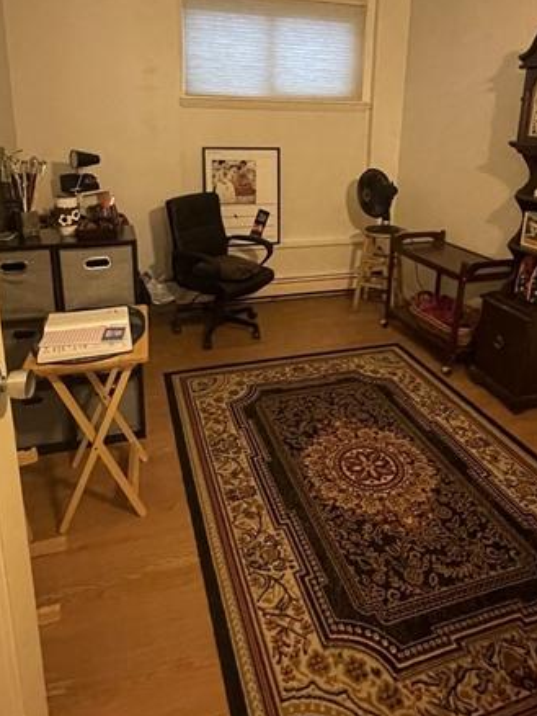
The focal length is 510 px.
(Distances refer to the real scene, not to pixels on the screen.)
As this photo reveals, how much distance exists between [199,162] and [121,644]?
10.3 ft

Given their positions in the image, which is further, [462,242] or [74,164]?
[462,242]

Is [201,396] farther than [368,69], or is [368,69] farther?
[368,69]

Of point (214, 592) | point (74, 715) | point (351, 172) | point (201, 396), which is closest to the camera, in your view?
point (74, 715)

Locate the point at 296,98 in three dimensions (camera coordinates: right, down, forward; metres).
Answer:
(0.23, -2.09, 3.74)

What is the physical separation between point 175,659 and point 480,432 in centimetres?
170

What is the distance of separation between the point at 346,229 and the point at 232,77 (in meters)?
1.59

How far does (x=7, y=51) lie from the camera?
300 centimetres

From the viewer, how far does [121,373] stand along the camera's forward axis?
2007 mm

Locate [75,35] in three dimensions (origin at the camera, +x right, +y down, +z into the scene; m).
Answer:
(-1.30, -2.17, 3.07)

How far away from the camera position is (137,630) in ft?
5.74

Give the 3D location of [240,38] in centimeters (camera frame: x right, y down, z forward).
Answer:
(-21, -244, 346)

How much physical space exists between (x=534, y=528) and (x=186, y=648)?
4.35 ft

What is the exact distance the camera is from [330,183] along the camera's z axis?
4.12m

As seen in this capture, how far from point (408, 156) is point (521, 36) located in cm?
139

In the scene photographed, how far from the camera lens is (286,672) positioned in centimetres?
163

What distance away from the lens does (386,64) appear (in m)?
3.75

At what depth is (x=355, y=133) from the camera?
3.98 meters

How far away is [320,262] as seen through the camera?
4.36 metres

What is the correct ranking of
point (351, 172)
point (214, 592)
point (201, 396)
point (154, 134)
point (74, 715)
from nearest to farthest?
point (74, 715) < point (214, 592) < point (201, 396) < point (154, 134) < point (351, 172)

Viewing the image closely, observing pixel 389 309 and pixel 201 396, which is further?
pixel 389 309

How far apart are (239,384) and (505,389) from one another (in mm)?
1476

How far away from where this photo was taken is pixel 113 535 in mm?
2074
